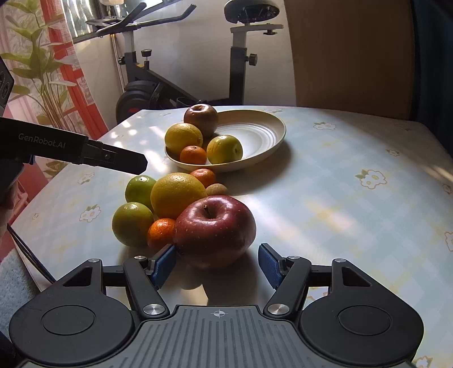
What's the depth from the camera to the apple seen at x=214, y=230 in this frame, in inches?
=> 5.2 inches
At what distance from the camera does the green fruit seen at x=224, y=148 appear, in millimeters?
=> 262 millimeters
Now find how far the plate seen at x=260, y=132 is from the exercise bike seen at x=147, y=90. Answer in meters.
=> 0.869 meters
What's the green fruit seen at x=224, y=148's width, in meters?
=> 0.046 meters
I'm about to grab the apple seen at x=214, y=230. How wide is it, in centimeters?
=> 5.5 centimeters
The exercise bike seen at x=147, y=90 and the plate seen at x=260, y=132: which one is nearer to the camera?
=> The plate
